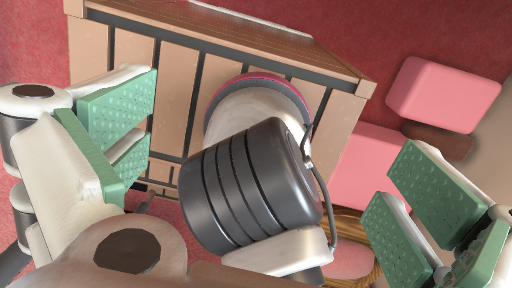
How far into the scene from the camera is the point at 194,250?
6.055ft

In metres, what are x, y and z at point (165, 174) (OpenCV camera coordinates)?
(-0.271, 0.091, 0.816)

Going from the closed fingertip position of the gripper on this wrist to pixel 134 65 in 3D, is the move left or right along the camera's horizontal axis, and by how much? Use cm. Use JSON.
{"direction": "left", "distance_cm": 5.3}

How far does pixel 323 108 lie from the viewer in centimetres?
47.3

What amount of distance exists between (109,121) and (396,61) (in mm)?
1398

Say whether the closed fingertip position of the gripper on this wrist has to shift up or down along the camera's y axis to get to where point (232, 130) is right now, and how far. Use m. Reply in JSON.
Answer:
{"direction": "up", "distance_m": 0.022}

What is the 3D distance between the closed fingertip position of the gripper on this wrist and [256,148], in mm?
125

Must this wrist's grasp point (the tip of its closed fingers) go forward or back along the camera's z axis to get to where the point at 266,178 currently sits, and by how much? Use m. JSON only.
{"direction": "forward", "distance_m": 0.114}

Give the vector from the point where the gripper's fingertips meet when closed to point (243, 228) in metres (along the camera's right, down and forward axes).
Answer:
(-0.019, 0.076, 0.131)

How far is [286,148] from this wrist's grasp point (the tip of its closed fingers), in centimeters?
12.2

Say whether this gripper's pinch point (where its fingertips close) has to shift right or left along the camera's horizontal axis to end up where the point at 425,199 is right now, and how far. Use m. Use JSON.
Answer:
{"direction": "right", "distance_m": 0.057}

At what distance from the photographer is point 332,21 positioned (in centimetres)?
118.0

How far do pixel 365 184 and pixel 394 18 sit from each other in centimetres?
73.8

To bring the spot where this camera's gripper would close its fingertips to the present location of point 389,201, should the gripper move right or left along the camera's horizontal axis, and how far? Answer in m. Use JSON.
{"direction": "right", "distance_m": 0.056}

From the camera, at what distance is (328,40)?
1215mm

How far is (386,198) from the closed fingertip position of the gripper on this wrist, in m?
0.06

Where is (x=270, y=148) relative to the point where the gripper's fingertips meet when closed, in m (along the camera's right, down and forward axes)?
(0.006, 0.000, 0.119)

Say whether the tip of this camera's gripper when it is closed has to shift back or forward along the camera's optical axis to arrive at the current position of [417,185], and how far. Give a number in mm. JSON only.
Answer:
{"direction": "back", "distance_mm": 21}

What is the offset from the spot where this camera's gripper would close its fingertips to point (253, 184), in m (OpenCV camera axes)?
(-0.009, 0.032, 0.117)

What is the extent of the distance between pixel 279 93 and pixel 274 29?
0.63 metres
